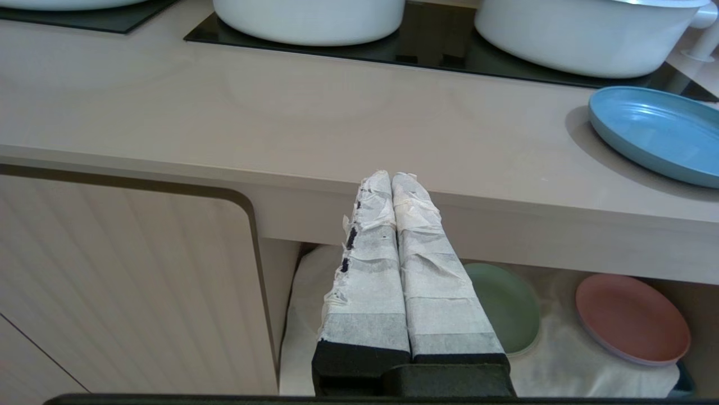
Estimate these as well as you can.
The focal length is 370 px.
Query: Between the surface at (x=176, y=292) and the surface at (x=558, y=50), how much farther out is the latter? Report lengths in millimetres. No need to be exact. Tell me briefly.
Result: 88 mm.
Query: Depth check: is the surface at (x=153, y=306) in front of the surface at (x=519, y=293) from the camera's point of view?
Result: yes
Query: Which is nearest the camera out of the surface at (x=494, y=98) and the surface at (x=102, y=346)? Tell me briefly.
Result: The surface at (x=494, y=98) is the nearer one.
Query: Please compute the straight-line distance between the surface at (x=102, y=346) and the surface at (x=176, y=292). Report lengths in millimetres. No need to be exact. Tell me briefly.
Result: Roughly 243 mm in a straight line.
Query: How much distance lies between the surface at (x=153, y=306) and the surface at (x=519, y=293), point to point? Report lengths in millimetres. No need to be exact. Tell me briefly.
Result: Somewhere around 667 mm.
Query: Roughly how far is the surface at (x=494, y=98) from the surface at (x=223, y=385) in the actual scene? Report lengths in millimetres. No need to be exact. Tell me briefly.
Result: It comes to 646 mm.
